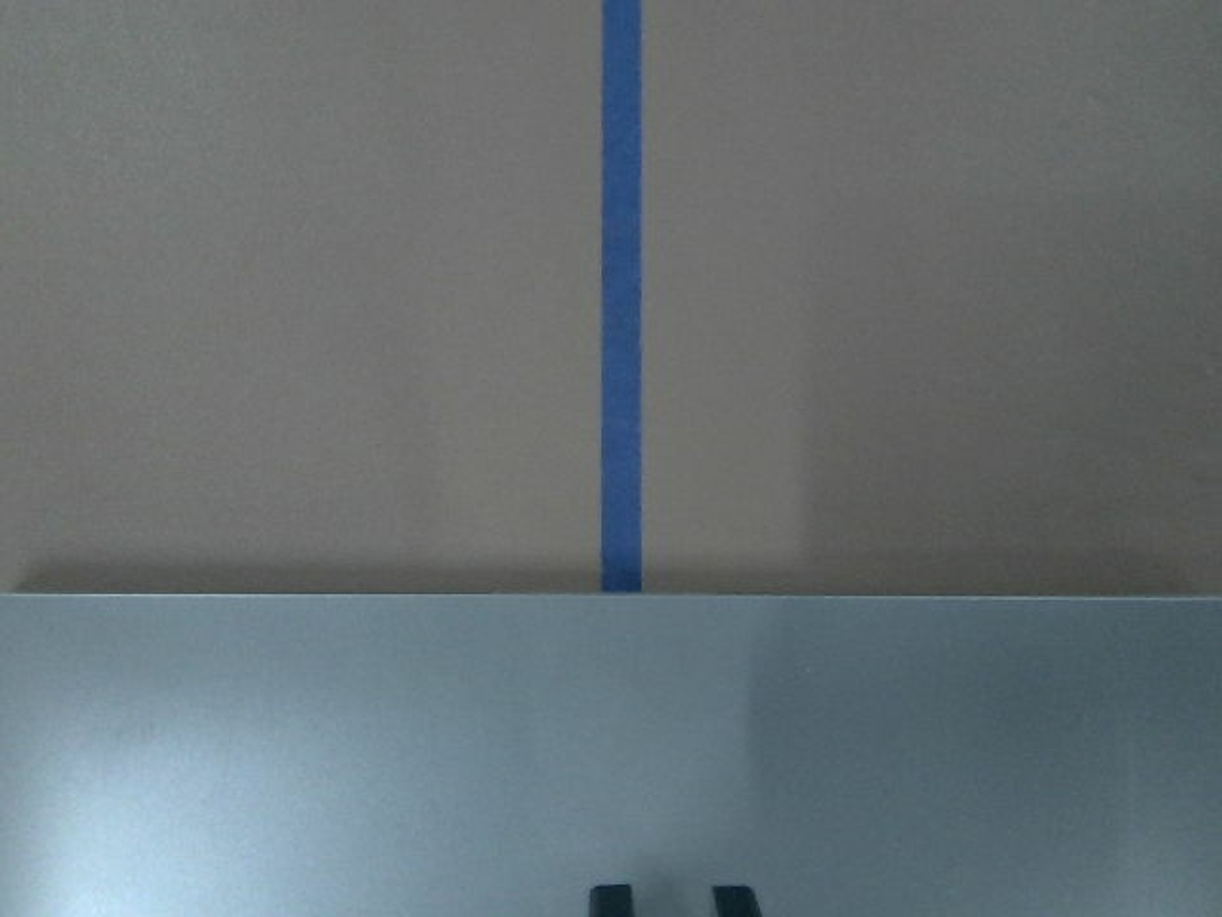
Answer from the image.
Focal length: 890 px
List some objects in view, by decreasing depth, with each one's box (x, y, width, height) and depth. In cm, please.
1. blue tape strip: [601, 0, 41, 592], 21.6 cm
2. gray metal sheet: [0, 596, 1222, 321], 20.4 cm

